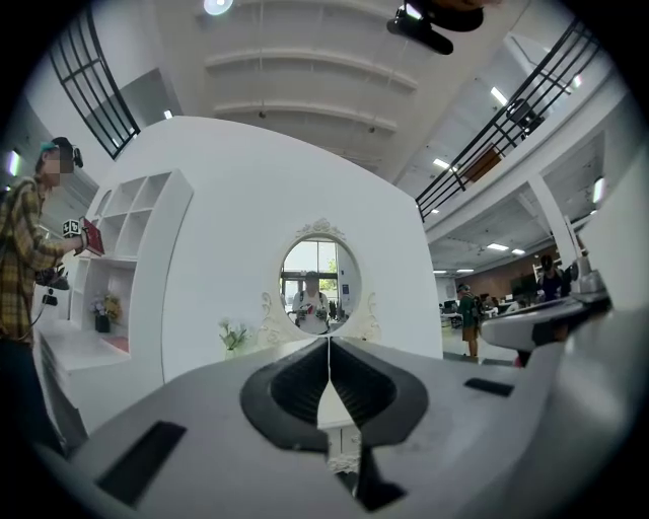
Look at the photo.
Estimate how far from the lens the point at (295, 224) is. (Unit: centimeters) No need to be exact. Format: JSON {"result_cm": 90}
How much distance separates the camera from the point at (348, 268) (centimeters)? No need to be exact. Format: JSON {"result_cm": 90}
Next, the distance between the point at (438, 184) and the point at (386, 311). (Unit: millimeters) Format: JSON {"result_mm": 3861}
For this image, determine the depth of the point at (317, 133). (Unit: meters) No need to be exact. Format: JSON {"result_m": 3.63}
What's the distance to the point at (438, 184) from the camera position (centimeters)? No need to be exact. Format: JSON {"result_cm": 300}
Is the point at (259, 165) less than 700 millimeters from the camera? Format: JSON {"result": false}
